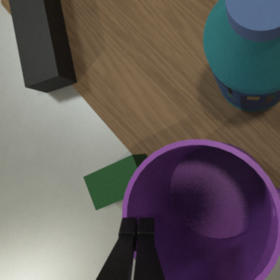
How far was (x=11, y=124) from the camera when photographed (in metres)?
0.343

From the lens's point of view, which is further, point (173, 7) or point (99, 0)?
point (99, 0)

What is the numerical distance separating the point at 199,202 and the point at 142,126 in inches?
3.41

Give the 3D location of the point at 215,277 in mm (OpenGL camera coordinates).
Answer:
(45, -82, -184)

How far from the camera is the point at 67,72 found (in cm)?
30.5

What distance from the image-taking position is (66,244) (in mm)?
318

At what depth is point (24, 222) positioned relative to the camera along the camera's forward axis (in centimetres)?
33.5

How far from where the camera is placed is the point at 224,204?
265 millimetres

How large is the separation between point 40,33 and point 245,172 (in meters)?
0.225

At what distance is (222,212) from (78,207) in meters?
0.142

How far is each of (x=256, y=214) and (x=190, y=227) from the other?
57 mm

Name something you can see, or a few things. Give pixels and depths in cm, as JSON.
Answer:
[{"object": "block", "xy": [112, 180], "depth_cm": 26.1}, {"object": "mug", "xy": [216, 211], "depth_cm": 26.7}, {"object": "bottle", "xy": [260, 48], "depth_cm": 13.7}]

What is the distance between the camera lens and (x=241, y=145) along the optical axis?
0.265 m

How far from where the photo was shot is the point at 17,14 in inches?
11.90

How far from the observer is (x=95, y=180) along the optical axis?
0.873 feet

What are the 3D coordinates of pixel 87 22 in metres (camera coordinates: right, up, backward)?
(-0.053, 0.119, -0.315)

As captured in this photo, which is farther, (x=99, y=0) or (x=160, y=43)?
(x=99, y=0)
